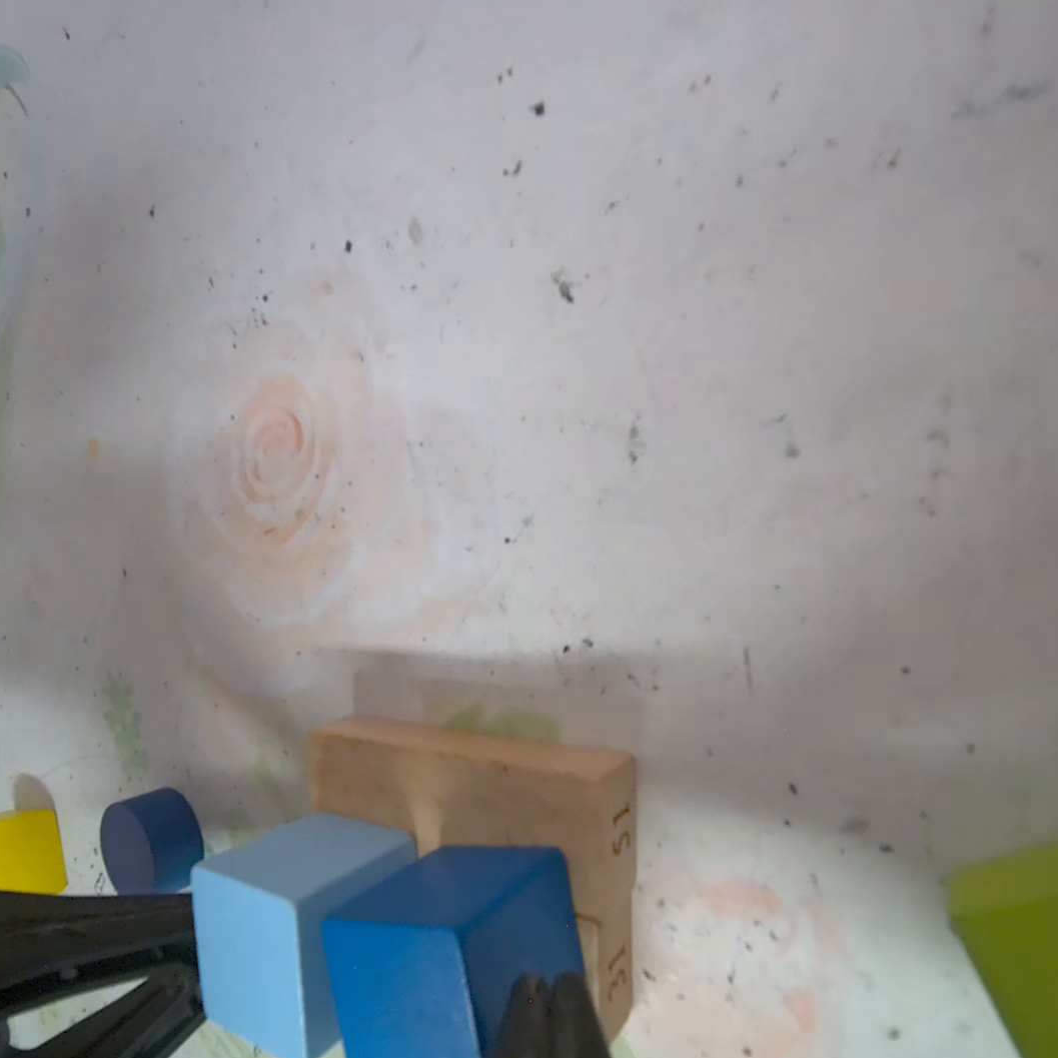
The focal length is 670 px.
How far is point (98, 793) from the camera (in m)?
0.235
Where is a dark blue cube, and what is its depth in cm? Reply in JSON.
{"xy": [437, 969], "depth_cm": 9.8}
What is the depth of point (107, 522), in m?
0.215
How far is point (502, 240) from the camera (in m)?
0.130
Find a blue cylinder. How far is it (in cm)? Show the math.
Pixel: (152, 839)
Opposite edges: (104, 856), (201, 833)
Size in pixels = √((201 − 104)² + (856 − 833)²) = 100 px
Actual size ≈ 3.0 cm
Distance from the camera = focal length × actual size / size in pixels = 670 × 3.0 / 100 = 20.1 cm
